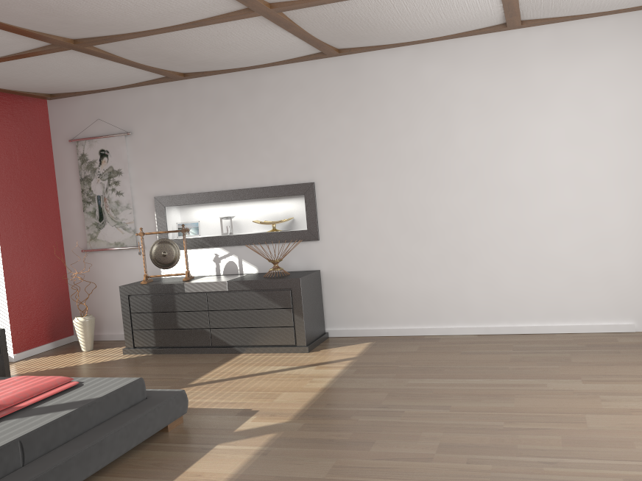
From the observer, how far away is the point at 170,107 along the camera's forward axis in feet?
19.9

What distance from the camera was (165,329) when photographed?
564 cm

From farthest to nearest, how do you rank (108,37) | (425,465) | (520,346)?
(520,346)
(108,37)
(425,465)

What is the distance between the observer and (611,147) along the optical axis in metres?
4.92

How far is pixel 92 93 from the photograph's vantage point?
20.0 feet

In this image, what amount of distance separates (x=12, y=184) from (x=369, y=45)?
347 cm

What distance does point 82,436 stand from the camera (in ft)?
10.2

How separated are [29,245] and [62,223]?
491mm

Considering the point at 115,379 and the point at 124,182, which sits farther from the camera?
the point at 124,182

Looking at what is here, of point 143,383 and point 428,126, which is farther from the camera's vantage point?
point 428,126

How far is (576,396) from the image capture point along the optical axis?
3611 millimetres

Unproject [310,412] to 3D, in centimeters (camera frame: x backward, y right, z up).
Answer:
(-375, -6, -99)

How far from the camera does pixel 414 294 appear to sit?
18.0 feet

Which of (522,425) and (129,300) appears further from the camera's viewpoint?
(129,300)

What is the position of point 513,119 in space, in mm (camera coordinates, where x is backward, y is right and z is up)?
(-5126, 1518, 954)

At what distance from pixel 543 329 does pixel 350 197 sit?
192 cm

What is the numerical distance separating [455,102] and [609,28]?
1238mm

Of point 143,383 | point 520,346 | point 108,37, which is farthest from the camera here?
point 520,346

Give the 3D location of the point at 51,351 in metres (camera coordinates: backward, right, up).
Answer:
(-6.18, -2.53, -1.05)

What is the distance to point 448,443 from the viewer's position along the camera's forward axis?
3093 millimetres

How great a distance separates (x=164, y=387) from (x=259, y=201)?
2165mm

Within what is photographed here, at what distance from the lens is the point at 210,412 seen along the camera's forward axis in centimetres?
391

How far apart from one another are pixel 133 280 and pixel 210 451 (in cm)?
340
